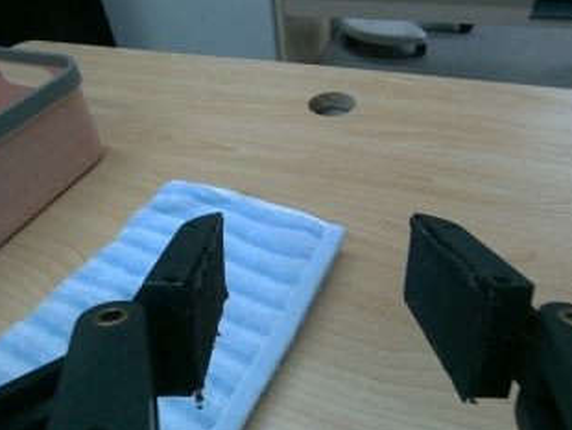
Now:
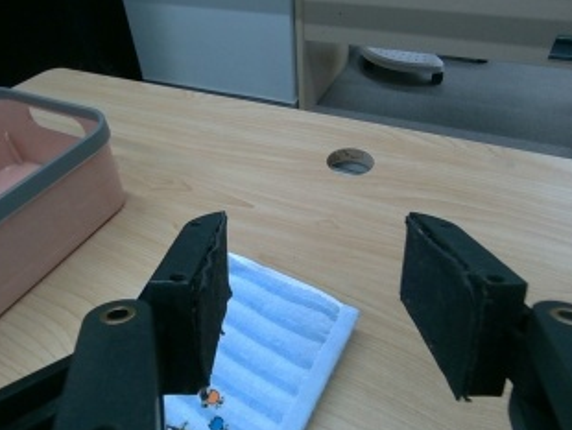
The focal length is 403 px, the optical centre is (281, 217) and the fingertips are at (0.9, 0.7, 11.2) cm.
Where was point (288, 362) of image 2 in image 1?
[274, 282]
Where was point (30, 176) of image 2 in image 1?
out of view
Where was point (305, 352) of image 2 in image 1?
[291, 271]
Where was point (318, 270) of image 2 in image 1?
[303, 201]
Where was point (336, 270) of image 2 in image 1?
[321, 200]
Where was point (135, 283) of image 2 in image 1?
[117, 226]
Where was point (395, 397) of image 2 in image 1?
[387, 308]
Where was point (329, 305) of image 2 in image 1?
[313, 224]
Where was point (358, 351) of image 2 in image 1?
[345, 269]
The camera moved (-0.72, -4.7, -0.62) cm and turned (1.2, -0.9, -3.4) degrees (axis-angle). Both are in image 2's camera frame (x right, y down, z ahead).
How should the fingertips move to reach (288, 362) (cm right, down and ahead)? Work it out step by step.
In image 1: (274, 282)
Lens distortion: small
Corrected for the turn = (274, 282) rotated by (-1.2, 0.9, 3.4) degrees = (276, 290)
Disparity in y = 290 - 362 = -72 px
Pixels from centre = 290 - 217 = 73 px
Depth = (focal length * move down - pixels from centre * move ahead) / disparity = (403 * (-4.7) - 73 * (-0.62)) / (-72) = (-1894.1 - (-45.26)) / (-72) = -1848.84 / (-72) = 25.7 cm
Right of the camera = (x - centre x) * depth / focal length = (288 - 281) * 25.7 / 403 = 0.4 cm
Down from the camera = (y - centre y) * depth / focal length = (362 - 217) * 25.7 / 403 = 9.2 cm
From the fingertips = (right, down, depth) - fingertips = (0.4, 9.2, 25.7) - (0.9, 0.7, 11.2) = (-0.5, 8.5, 14.5) cm
Between the fingers? no
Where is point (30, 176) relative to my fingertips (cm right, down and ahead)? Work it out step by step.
In image 1: out of view, so can't triangulate
Estimated depth: about 28.8 cm
Right of the camera: about -18.1 cm
Down from the camera: about -3.0 cm
From the fingertips = (right, down, depth) - fingertips = (-18.1, -3.0, 28.8) - (0.9, 0.7, 11.2) = (-19.0, -3.7, 17.6) cm
Between the fingers? no
